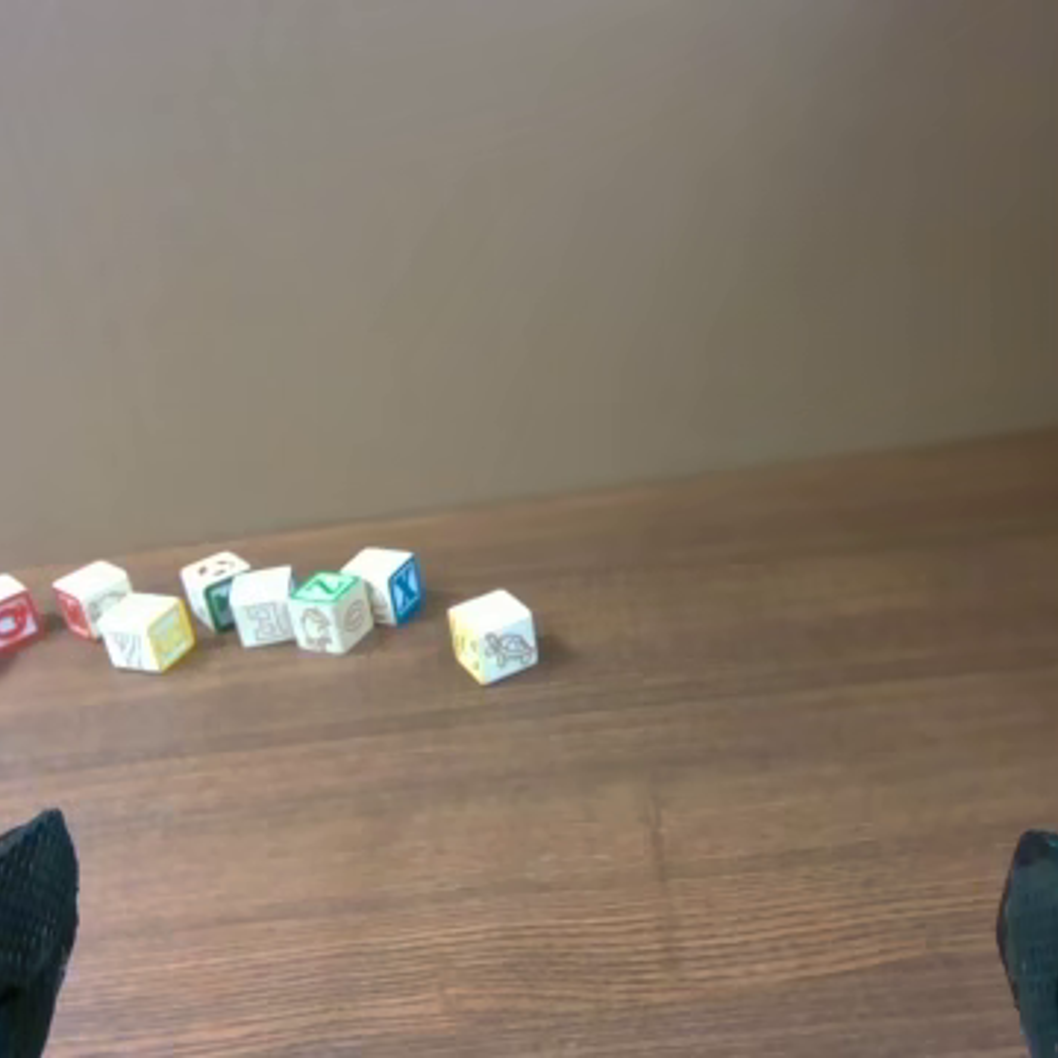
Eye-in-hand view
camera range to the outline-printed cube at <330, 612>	0.482 metres.
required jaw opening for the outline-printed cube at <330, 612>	0.039 metres.
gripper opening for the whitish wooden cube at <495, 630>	0.037 metres.
